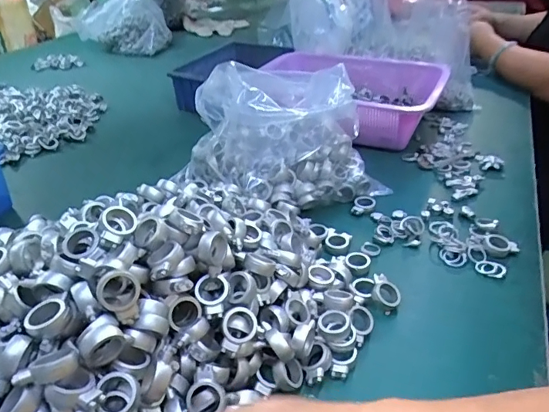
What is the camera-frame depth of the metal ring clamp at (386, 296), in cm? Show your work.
Edge pixels: (373, 275), (399, 305)
True size across the view ≈ 3.7 cm
Apparent size = √((399 - 373)² + (305 - 275)²) = 40 px
Focal length ≈ 460 px
Depth = focal length × true size / apparent size = 460 × 3.7 / 40 = 42.5 cm
